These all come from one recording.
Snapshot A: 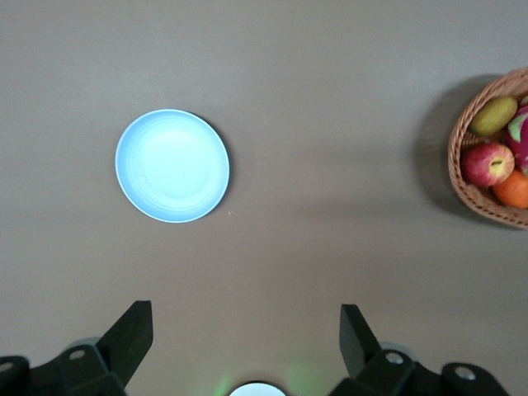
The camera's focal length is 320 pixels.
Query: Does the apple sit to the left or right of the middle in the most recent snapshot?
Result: right
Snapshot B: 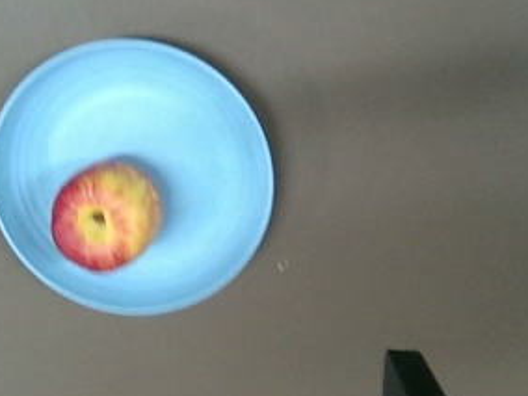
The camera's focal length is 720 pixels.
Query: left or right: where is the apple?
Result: left
